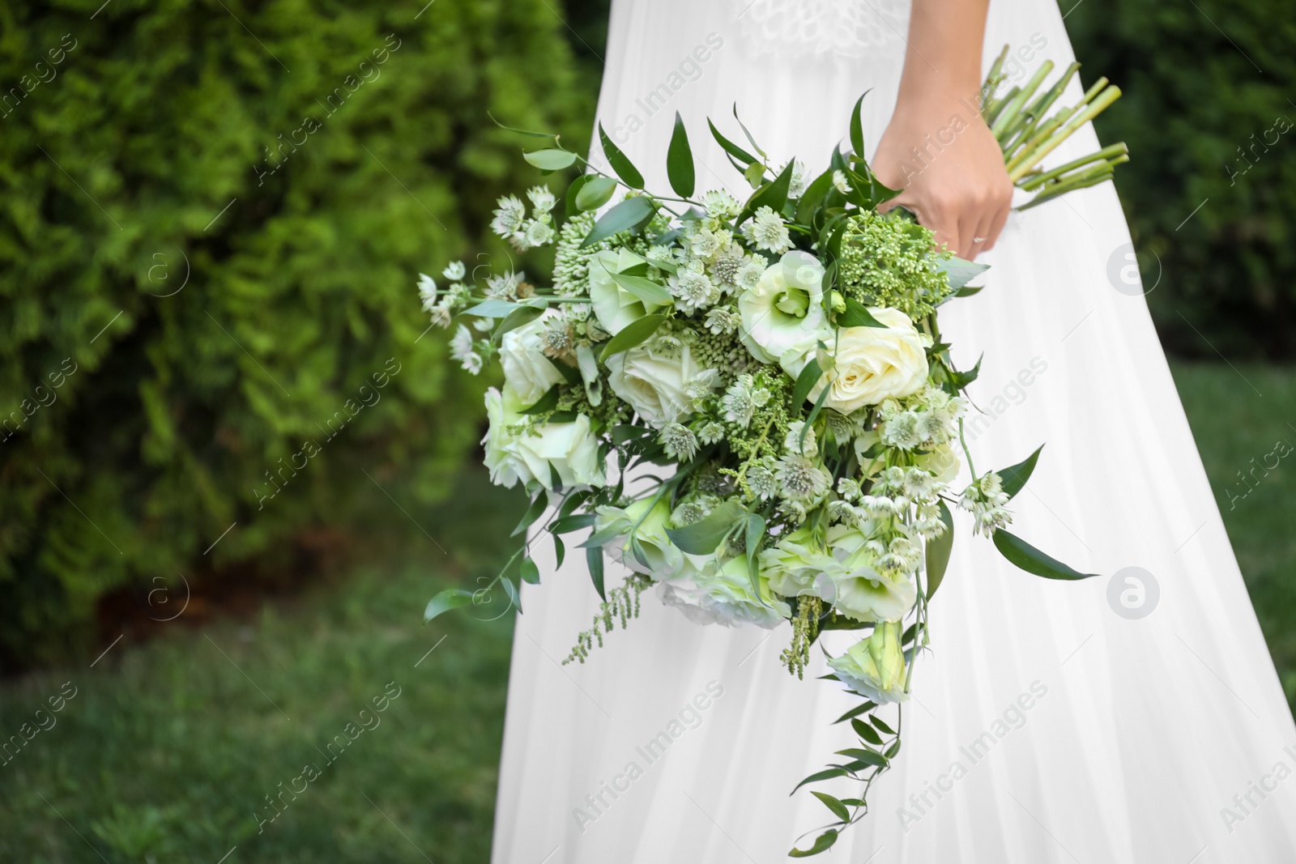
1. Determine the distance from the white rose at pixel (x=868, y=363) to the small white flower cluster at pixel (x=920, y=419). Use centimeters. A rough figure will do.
Straight line: 4 centimeters.
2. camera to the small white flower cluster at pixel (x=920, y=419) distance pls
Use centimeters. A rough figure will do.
About 81 centimeters from the camera.
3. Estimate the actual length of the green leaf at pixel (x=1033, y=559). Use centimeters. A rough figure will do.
I make the green leaf at pixel (x=1033, y=559) about 6 centimeters.
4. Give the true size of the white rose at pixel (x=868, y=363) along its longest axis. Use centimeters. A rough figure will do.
I'd put the white rose at pixel (x=868, y=363) at 7 centimeters.
